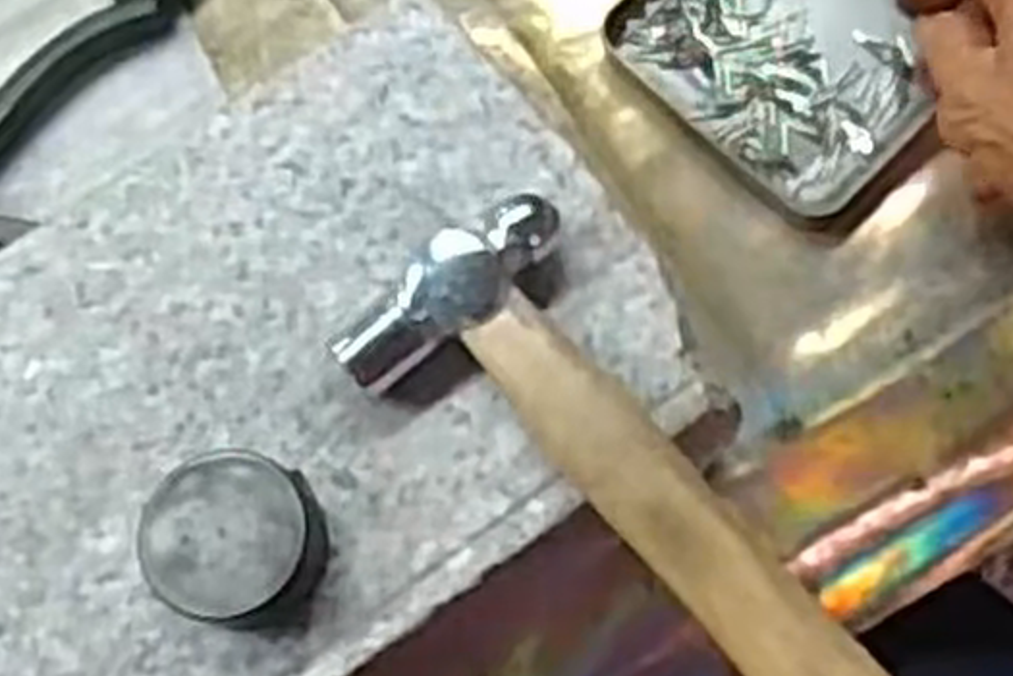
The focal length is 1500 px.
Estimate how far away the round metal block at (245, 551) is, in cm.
34.0
